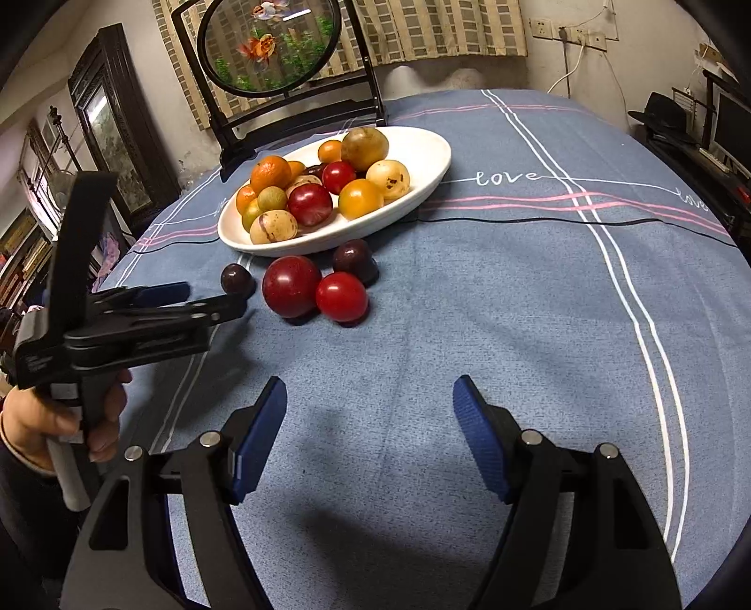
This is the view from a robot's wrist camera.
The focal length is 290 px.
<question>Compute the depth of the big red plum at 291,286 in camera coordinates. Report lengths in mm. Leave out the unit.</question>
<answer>172</answer>
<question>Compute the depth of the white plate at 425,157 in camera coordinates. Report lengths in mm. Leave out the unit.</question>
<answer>276</answer>
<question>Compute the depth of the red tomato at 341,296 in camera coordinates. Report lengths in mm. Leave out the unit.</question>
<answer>165</answer>
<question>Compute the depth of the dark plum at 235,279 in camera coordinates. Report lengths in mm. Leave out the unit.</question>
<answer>216</answer>
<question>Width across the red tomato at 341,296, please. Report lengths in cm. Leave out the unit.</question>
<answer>3.2</answer>
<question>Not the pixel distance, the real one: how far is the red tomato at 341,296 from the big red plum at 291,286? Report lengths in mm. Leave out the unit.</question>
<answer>33</answer>
